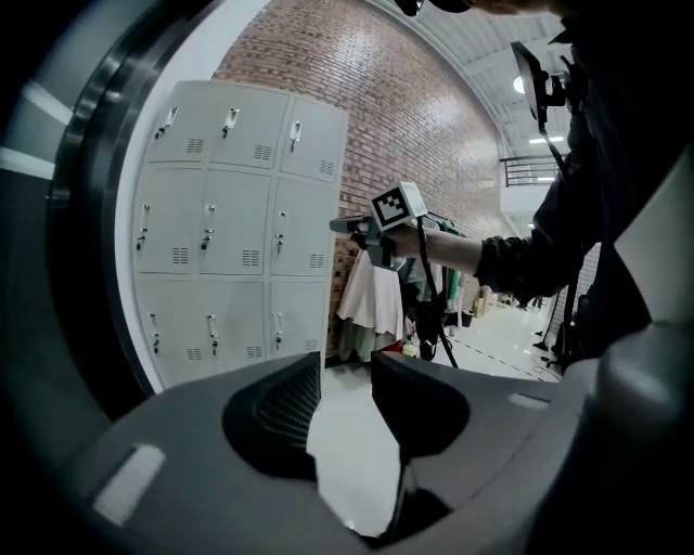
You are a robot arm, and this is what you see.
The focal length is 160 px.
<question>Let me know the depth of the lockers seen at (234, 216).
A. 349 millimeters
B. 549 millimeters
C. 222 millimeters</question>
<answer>B. 549 millimeters</answer>
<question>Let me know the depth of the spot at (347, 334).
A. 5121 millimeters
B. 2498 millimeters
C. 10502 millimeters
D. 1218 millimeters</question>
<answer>D. 1218 millimeters</answer>
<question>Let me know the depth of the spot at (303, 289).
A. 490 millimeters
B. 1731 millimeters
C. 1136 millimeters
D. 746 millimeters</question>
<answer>D. 746 millimeters</answer>
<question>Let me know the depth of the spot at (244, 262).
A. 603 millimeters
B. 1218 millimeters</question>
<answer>A. 603 millimeters</answer>
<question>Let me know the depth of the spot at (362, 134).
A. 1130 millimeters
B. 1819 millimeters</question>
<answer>A. 1130 millimeters</answer>
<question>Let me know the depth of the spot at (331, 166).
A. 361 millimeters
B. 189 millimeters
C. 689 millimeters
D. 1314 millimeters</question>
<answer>C. 689 millimeters</answer>
